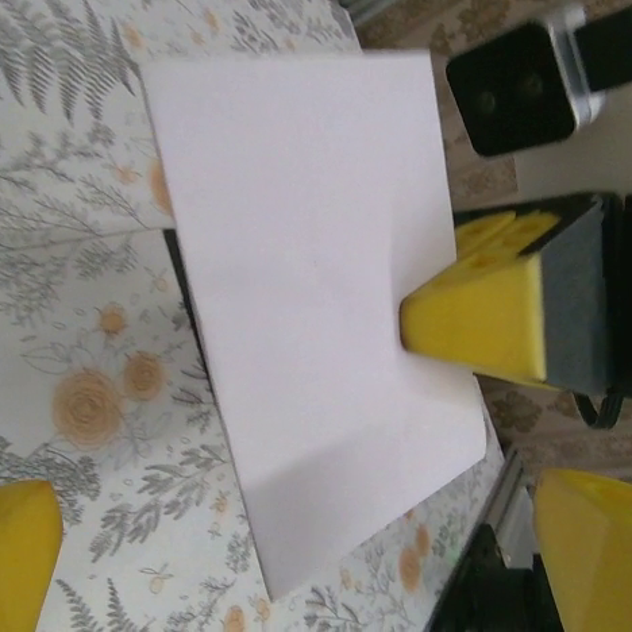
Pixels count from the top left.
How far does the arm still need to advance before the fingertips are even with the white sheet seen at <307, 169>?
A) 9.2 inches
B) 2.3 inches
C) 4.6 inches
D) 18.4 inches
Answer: B)
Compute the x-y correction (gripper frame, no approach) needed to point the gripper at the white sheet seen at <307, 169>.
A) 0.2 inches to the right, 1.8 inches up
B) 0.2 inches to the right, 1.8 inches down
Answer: A)
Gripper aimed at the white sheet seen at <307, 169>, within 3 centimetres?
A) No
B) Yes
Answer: A)
